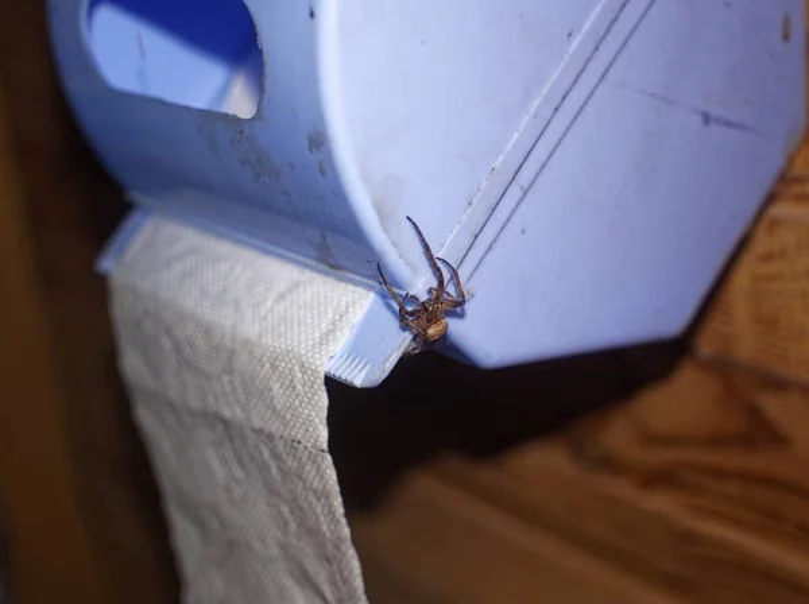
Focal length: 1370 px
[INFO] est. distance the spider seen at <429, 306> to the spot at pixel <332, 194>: 0.042 m.
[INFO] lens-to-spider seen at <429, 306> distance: 0.391 m.
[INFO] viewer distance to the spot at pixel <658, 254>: 0.447 m.
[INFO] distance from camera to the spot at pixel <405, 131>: 0.373 m.
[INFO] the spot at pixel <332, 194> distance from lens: 0.381 m.
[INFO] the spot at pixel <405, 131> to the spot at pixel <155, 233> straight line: 0.166 m.
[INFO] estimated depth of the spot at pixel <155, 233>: 0.509 m.
